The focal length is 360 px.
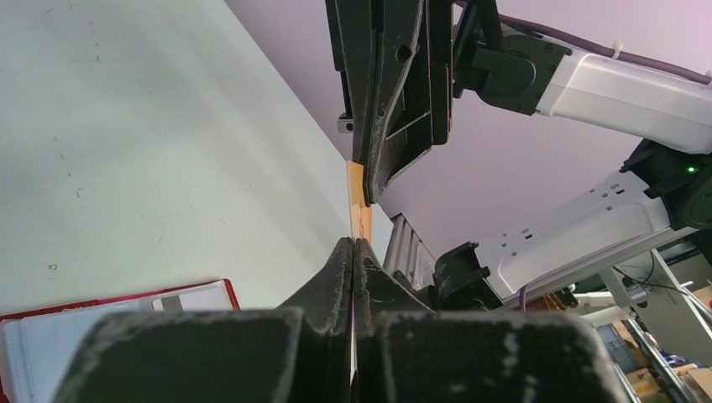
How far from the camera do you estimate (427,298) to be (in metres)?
0.482

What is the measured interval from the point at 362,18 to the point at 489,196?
2.024 feet

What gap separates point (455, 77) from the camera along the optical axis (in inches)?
11.13

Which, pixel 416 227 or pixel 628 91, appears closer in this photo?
pixel 628 91

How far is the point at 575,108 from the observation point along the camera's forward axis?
0.305 m

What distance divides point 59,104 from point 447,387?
0.349 metres

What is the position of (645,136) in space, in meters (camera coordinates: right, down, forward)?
(0.263, -0.061, 0.327)

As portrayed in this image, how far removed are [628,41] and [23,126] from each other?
0.769 m

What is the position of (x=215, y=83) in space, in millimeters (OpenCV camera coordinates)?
(-187, -156, 470)

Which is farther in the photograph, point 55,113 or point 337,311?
point 55,113

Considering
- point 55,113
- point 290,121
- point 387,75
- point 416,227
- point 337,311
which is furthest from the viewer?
point 416,227

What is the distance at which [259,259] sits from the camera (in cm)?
36.0

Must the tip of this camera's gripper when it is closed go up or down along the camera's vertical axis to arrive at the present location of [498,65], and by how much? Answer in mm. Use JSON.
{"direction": "up", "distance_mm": 122}

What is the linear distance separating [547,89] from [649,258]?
2.423ft

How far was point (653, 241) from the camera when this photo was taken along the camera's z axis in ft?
2.063

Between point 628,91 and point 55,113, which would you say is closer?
point 55,113

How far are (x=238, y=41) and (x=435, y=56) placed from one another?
488 millimetres

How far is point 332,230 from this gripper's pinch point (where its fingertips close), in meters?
0.367

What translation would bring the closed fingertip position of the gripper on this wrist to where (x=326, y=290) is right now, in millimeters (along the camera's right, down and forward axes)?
(-6, 4, -59)

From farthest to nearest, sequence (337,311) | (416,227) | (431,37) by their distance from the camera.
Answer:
1. (416,227)
2. (431,37)
3. (337,311)

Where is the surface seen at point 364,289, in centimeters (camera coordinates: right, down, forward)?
(0.2, 2.2, 9.0)

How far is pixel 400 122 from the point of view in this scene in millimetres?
208

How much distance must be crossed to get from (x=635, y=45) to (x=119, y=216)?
2.435ft

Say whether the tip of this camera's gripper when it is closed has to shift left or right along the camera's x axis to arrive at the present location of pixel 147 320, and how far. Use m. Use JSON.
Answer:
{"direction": "left", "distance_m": 0.018}

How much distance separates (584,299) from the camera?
4.083 feet

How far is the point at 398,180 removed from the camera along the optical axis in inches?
30.31

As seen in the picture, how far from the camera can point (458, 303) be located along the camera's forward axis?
0.450 m
